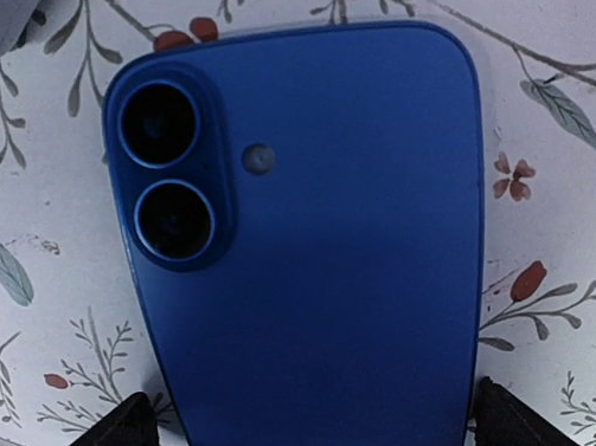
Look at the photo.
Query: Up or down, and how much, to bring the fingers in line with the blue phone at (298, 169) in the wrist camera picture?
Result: up: 2.5 inches
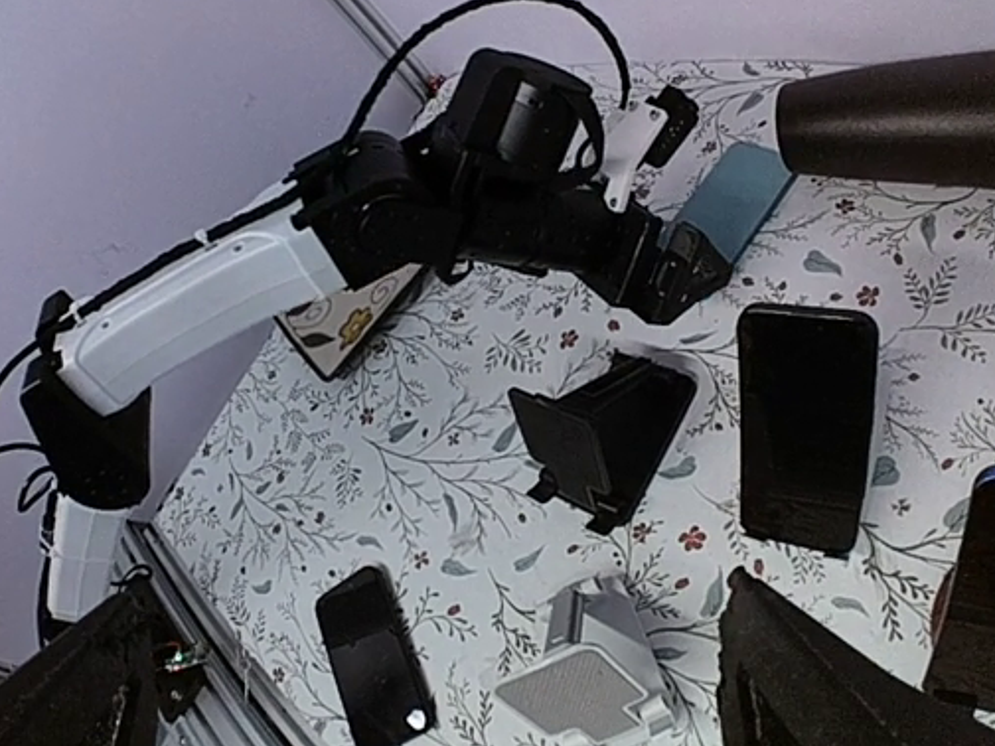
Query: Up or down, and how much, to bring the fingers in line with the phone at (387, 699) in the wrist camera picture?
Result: down: 14.4 inches
